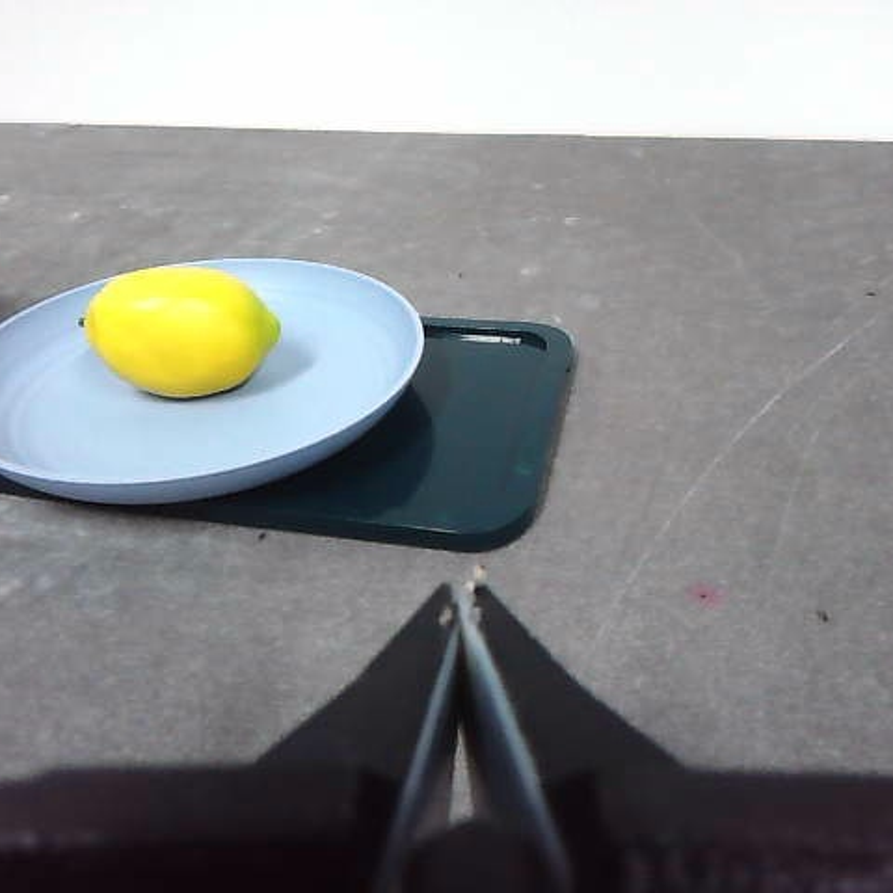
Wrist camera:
Q1. Width of the yellow lemon at (175, 330) please.
A1. 0.063 m

Q2. How far is the plate at (30, 400) away from the black tray at (449, 473)?
A2. 0.188 m

